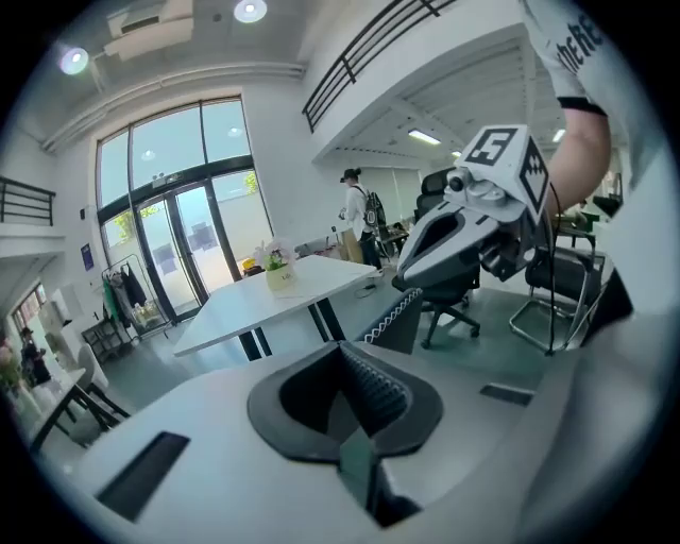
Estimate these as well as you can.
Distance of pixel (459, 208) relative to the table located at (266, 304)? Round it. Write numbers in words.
two feet
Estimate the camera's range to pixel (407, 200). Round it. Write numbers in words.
fifteen feet
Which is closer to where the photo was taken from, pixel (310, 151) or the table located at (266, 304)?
the table located at (266, 304)
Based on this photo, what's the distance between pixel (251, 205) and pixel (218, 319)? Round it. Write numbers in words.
ten feet
